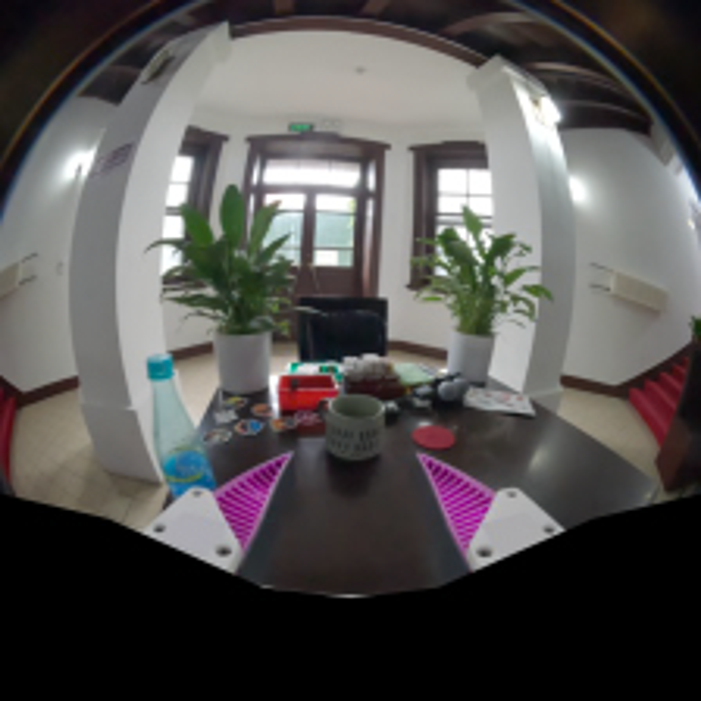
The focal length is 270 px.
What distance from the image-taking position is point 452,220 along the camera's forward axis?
3.223 meters

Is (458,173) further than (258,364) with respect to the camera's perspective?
Yes

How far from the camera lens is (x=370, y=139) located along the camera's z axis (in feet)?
9.597

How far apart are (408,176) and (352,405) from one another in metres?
3.714

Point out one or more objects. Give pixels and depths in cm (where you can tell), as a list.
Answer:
- capped blue water bottle (173,420)
- dark round table (533,470): 38.1 cm
- mug (355,427): 41.7 cm

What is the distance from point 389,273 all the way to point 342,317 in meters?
2.548

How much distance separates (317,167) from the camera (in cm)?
327.4

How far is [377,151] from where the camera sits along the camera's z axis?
117.21 inches

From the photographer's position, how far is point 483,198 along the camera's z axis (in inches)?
112.30

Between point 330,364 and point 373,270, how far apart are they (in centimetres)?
292.1

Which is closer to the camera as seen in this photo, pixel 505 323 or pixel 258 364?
pixel 258 364

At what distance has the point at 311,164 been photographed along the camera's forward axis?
324.3cm

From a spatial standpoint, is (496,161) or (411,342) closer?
(496,161)

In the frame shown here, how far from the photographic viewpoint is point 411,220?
3.347m

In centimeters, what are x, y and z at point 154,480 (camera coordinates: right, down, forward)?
(-106.4, 70.8, 104.0)

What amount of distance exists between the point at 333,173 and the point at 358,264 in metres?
1.430

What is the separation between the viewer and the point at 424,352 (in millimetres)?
3758

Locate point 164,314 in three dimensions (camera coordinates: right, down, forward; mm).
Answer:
(-2274, -417, 2715)
